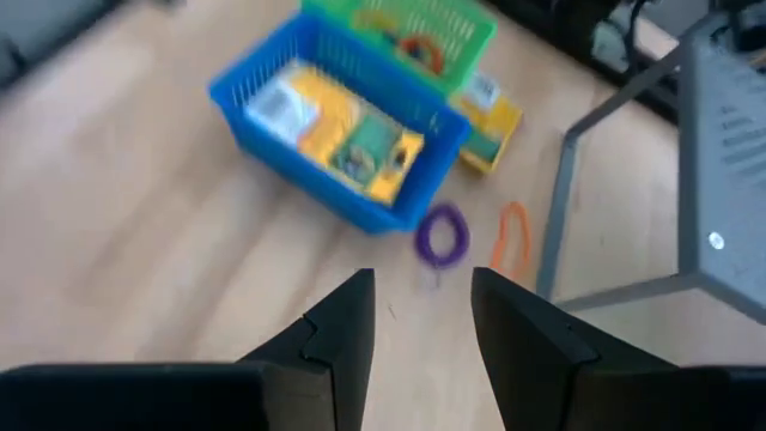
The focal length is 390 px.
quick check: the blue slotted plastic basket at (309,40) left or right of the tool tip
left
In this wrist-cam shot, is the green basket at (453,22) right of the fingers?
yes
